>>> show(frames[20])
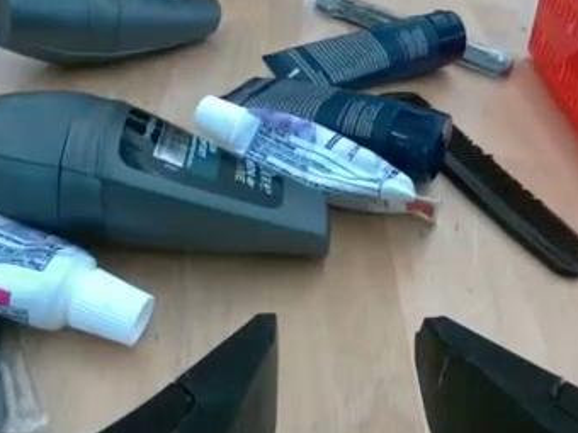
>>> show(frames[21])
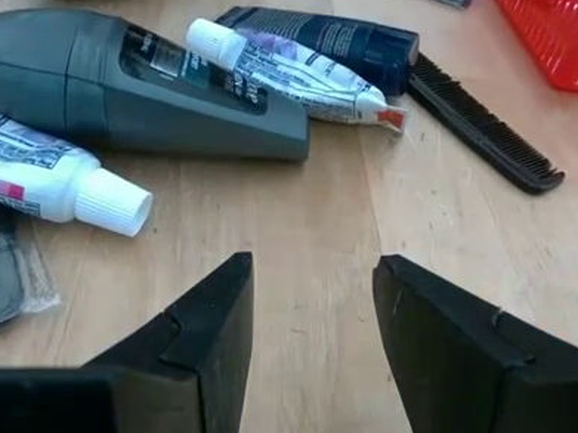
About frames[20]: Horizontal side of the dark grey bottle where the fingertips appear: right
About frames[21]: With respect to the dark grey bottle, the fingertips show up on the right side of the frame.
